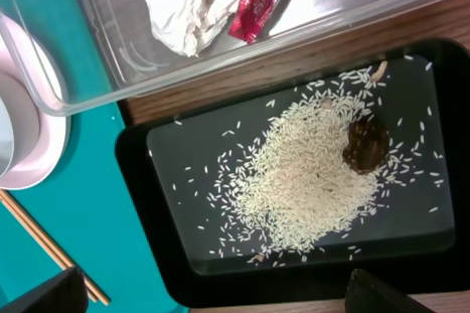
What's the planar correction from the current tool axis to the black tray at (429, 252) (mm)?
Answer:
right by 185 / down by 112
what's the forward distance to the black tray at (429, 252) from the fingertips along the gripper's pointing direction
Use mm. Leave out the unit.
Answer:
154
